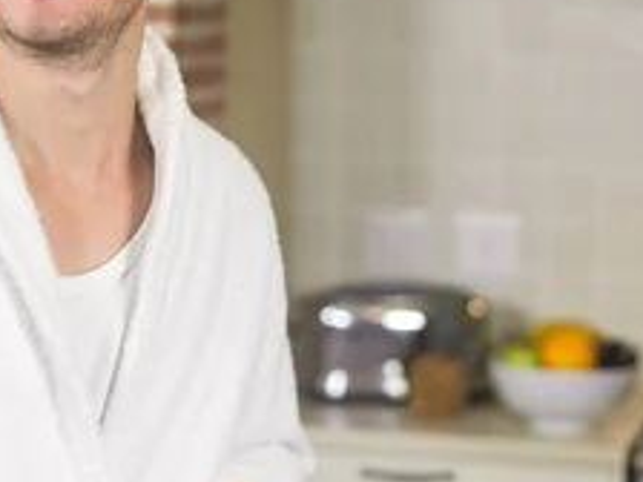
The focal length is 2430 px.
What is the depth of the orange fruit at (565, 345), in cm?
448.0
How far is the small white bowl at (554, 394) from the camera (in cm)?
443.0
